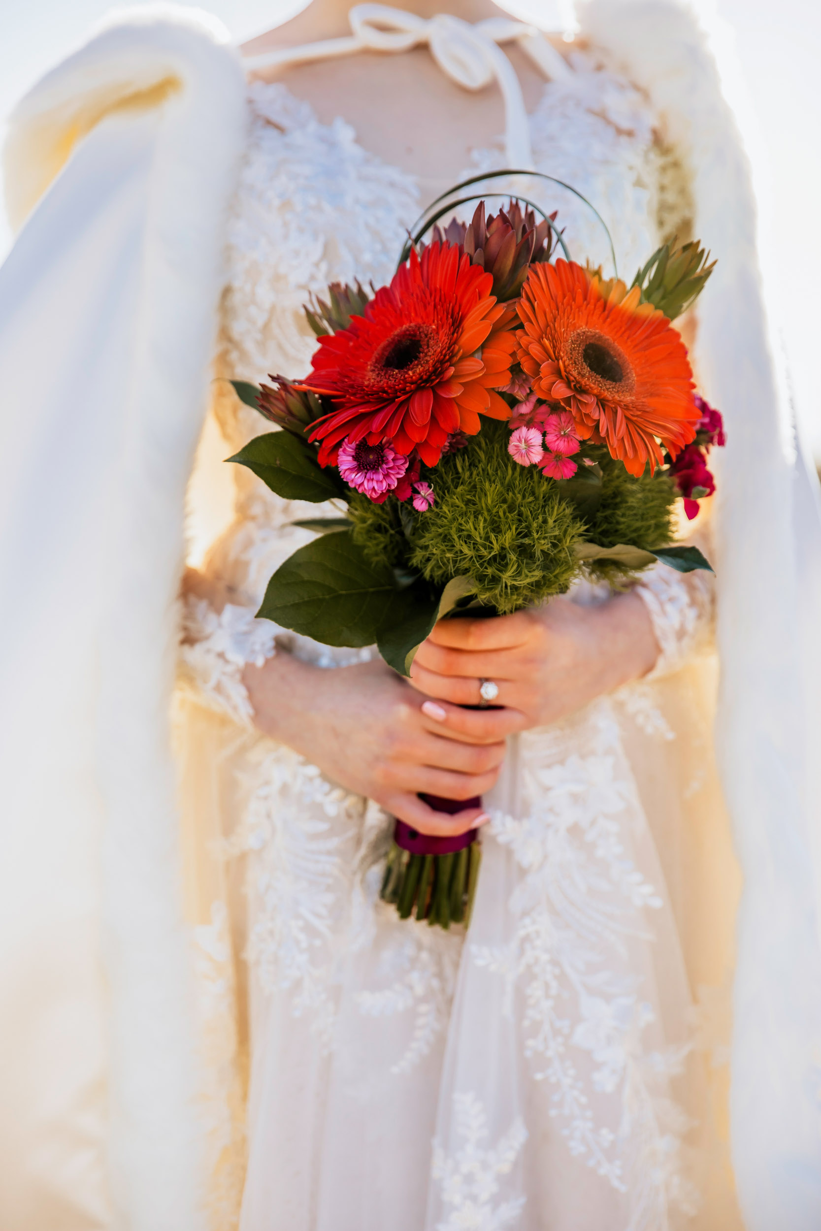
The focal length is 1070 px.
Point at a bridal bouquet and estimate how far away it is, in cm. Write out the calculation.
Location: (482, 458)
Edges: (384, 896), (561, 237)
Apparent span = sqrt((561 - 384)^2 + (896 - 237)^2) = 682 px
Real span ≈ 38.1 cm
Depth = focal length * real span / apparent span = 1070 * 38.1 / 682 = 59.8 cm
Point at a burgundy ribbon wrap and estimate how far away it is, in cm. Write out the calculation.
Location: (435, 840)
Edges: (398, 846), (480, 805)
Apparent span = sqrt((480 - 398)^2 + (846 - 805)^2) = 92 px
Real span ≈ 6.4 cm
Depth = focal length * real span / apparent span = 1070 * 6.4 / 92 = 74.4 cm
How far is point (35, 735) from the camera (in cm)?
76.9
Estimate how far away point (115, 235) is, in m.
0.806
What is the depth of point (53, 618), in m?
0.778
